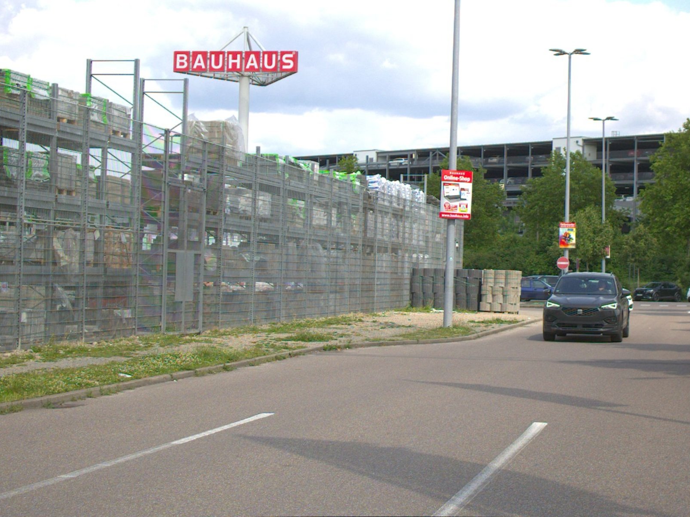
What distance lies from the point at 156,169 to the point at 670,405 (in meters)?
13.6

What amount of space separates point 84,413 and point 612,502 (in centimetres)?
766

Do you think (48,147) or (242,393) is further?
(48,147)

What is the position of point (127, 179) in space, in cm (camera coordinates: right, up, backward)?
(-421, 153, -2859)

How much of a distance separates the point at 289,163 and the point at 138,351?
1318cm

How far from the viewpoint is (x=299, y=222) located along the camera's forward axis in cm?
4103

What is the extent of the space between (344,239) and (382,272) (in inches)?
219

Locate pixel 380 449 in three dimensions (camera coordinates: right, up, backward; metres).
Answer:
(0.30, -1.62, -12.63)

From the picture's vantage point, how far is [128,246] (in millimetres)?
28423

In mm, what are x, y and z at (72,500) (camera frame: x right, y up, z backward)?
(-1802, -1591, -9806)

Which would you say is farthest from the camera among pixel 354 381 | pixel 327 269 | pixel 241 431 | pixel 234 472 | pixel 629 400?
pixel 327 269

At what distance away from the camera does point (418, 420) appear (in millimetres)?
15244

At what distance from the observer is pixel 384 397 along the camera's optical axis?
18.1m

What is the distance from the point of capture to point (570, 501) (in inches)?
394

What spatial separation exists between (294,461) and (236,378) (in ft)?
31.3

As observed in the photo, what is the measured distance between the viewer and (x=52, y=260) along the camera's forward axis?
2620 cm

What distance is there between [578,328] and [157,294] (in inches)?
434

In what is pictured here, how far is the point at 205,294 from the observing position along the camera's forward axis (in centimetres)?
3127

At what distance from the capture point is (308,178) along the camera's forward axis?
1635 inches

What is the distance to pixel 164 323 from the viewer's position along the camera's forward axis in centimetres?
2910

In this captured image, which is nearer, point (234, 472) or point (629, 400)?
point (234, 472)

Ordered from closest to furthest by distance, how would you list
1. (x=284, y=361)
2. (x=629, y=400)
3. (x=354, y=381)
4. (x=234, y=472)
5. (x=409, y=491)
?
(x=409, y=491) → (x=234, y=472) → (x=629, y=400) → (x=354, y=381) → (x=284, y=361)
